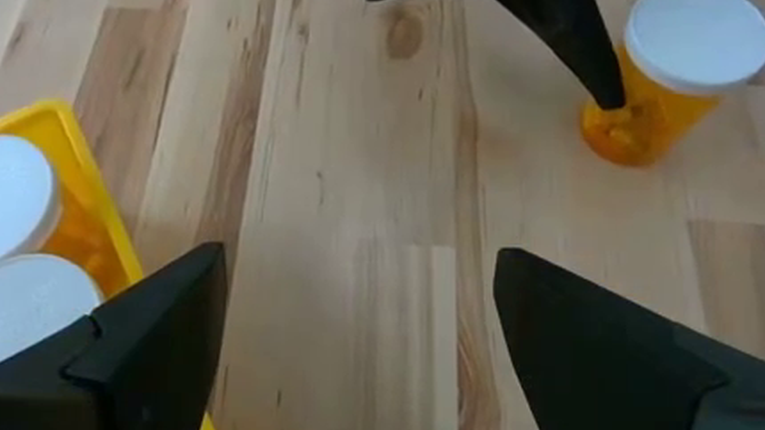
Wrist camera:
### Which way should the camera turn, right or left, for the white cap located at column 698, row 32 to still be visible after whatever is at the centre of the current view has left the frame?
right

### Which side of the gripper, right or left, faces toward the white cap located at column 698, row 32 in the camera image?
right

